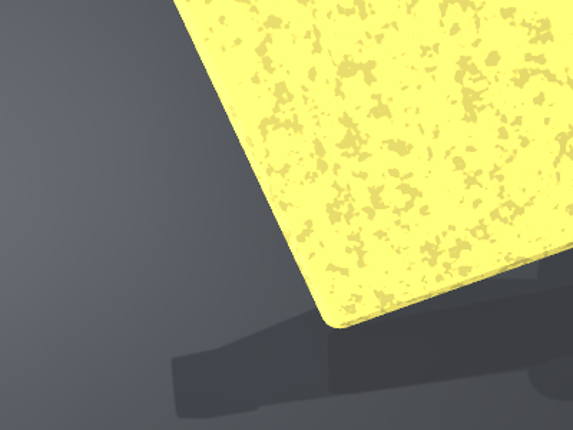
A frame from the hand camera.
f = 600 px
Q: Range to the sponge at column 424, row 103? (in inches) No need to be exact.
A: about 3 in
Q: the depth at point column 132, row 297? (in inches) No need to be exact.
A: about 6 in
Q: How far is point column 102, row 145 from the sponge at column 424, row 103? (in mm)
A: about 76 mm
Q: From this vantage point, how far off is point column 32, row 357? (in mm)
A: about 154 mm
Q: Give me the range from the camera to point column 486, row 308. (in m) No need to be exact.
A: about 0.14 m
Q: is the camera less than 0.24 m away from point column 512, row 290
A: yes
